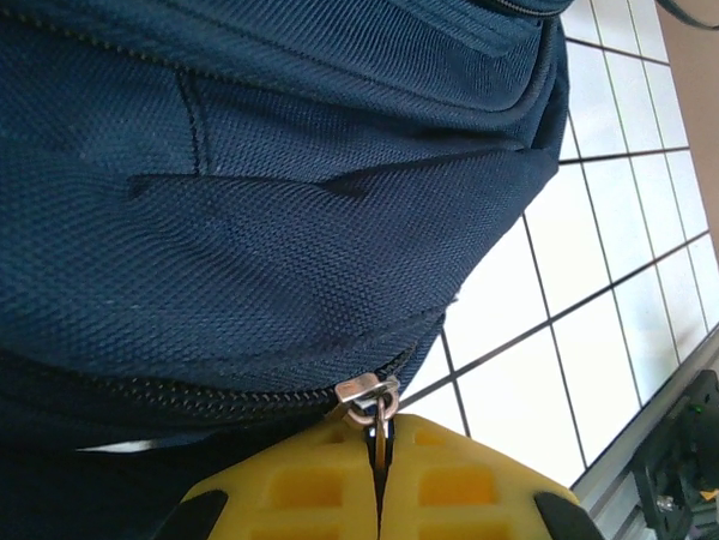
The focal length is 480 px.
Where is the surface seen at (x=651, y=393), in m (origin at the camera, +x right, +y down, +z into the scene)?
(0.239, 0.101, 0.382)

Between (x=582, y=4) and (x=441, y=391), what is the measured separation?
0.380 metres

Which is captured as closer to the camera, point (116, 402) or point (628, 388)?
point (116, 402)

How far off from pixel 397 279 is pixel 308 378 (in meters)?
0.022

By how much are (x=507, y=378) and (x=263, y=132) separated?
0.742 ft

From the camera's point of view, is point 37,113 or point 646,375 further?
point 646,375

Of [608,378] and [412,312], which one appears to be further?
[608,378]

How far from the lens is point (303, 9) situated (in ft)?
0.248

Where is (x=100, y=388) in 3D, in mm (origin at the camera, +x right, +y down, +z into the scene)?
(-36, 16, 65)

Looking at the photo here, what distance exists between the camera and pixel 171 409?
6.8cm

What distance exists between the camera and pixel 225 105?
0.075 metres

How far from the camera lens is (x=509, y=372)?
0.266m

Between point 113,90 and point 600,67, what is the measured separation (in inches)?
17.88

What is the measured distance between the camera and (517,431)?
262mm

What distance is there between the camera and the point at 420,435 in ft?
0.266

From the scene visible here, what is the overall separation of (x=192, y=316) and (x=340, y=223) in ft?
0.091

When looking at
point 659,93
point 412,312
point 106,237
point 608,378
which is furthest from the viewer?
point 659,93

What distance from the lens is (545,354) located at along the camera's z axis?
0.292 m

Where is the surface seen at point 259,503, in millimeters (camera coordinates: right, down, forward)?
(-13, 31, 63)

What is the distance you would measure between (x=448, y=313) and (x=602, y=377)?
16.7cm

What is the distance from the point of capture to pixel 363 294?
0.078 meters

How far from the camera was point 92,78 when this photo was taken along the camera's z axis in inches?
2.55

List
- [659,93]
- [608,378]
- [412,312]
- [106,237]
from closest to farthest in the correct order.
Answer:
[106,237]
[412,312]
[608,378]
[659,93]
